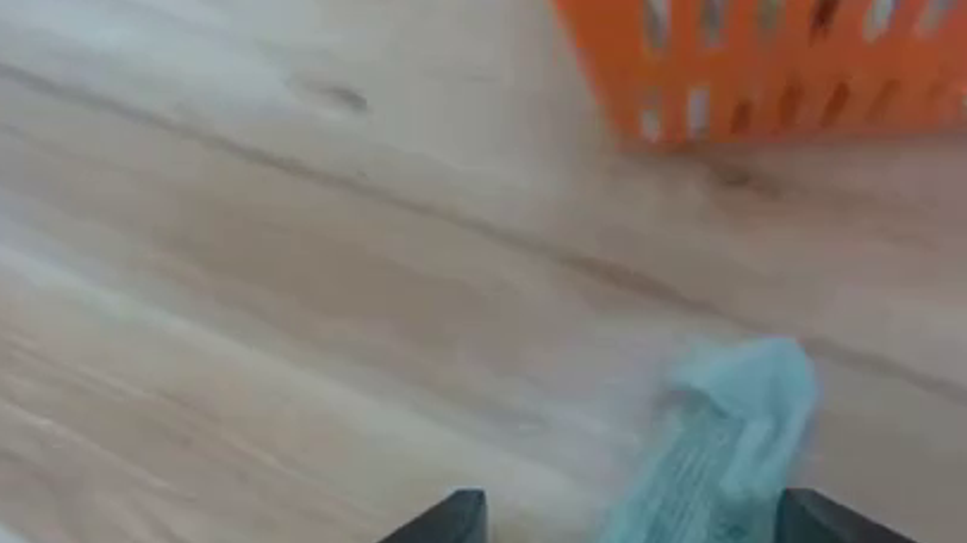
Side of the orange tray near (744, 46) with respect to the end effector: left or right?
Right
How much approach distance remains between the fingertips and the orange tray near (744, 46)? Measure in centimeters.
1.5 cm
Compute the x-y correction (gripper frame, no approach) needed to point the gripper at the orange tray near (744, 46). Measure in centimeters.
Right by 1.4 cm and up by 6.2 cm
